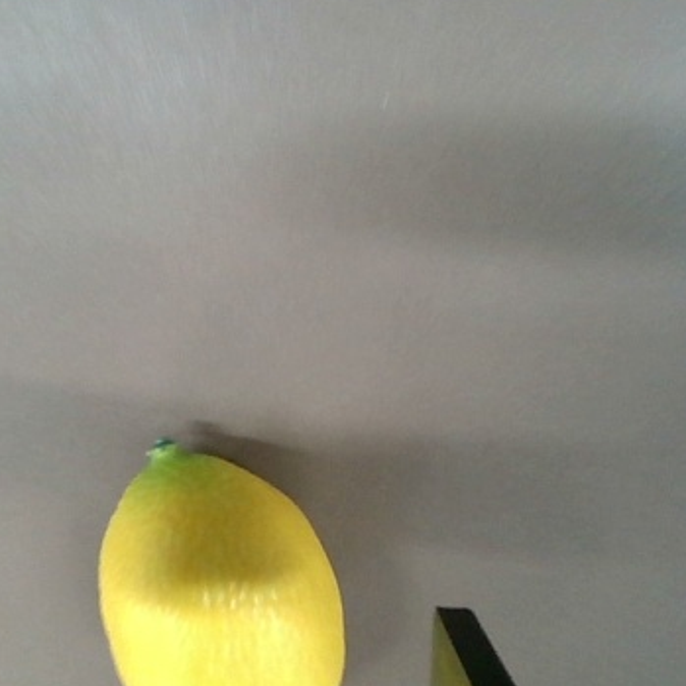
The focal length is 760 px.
Operator: If I wanted my jaws lined up with the lemon at (223, 606), how far would I slide sideways?
Robot: Around 0.002 meters to the right.
Operator: how far forward must the claw go to be level with the lemon at (223, 606)
Robot: Approx. 0.013 meters.
Operator: Is the lemon at (223, 606) higher or lower than the gripper's aim point in the wrist camera, and by what distance?
Robot: Should be 0.003 meters up.
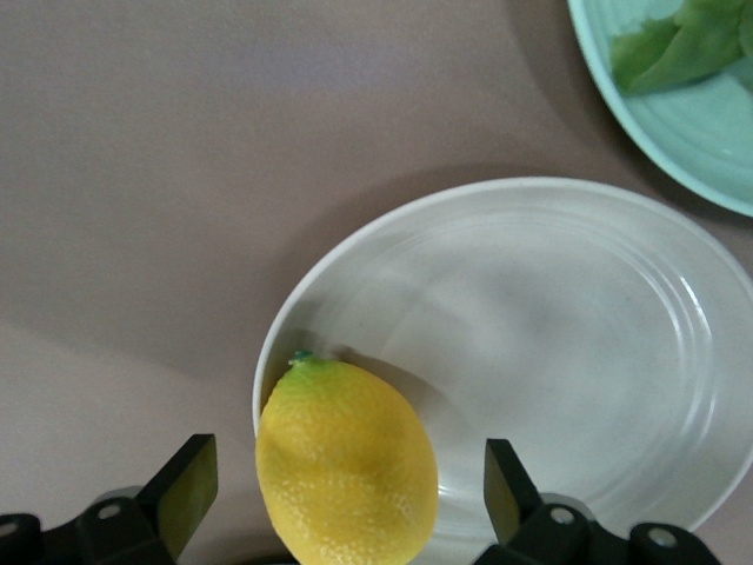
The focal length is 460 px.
Operator: If I wanted my jaws lined up with the plate at (566, 353), how far would I slide sideways?
Robot: Around 0.086 meters to the right.
Operator: how far forward must the claw go to be level with the plate at (566, 353)
Robot: Approx. 0.025 meters.
Operator: Is the plate at (566, 353) higher or lower than the gripper's aim point in the wrist camera, and by what distance?
Robot: Should be 0.033 meters up.
